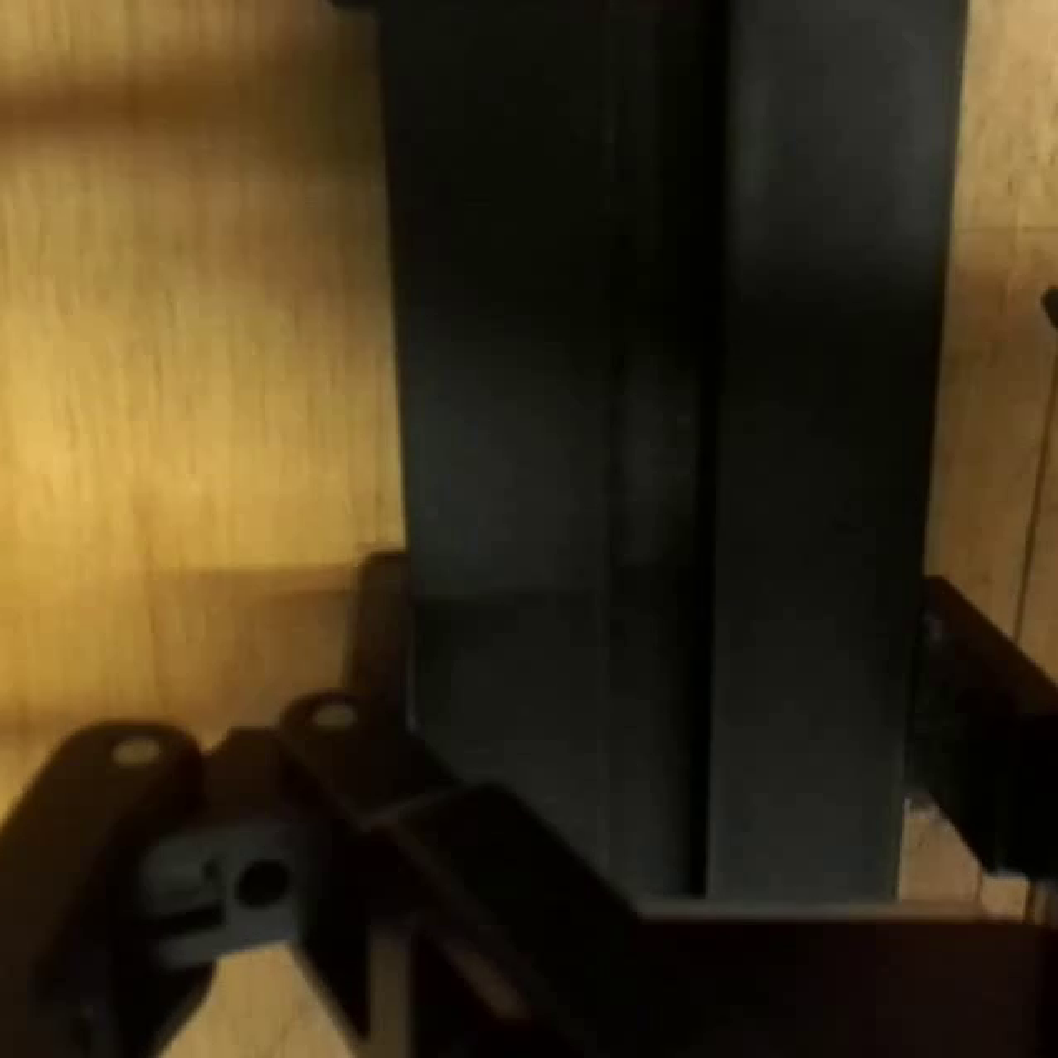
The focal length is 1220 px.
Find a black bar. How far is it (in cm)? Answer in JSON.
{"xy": [841, 35], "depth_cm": 12.5}
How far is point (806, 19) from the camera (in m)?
0.124
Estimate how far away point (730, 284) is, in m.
0.133
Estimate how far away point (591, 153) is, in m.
0.127
